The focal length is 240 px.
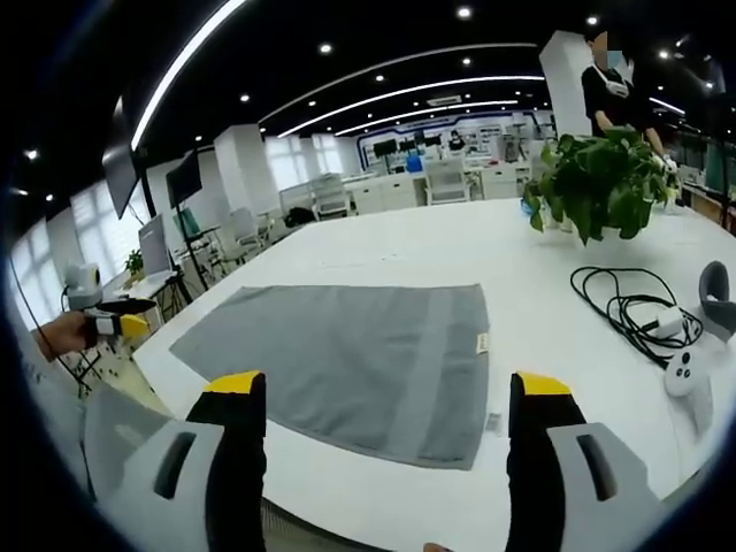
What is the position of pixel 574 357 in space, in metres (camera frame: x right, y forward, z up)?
(0.258, 0.233, -0.119)

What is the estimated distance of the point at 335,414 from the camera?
0.851ft

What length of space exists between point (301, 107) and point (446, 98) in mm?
3685

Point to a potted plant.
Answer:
[598, 184]

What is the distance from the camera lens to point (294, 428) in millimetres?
244

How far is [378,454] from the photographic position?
0.659 ft

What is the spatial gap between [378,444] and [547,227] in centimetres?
72.2

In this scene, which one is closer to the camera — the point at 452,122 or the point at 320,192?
the point at 320,192

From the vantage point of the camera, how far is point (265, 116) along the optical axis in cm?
387.7

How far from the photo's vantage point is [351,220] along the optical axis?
3.986ft

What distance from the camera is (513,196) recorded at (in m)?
2.348

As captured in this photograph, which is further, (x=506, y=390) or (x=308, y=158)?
(x=308, y=158)

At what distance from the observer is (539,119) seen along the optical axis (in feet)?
15.376

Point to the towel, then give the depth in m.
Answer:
[357,362], 0.338 m

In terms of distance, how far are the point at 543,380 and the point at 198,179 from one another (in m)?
2.208

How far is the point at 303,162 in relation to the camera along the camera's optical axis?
227.59 inches

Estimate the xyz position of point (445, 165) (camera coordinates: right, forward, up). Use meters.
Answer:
(0.739, 2.556, 1.181)

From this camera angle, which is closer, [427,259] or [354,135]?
[427,259]

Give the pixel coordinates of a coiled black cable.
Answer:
[627,305]

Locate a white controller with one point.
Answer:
(688, 370)

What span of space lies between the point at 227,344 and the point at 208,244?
2241mm
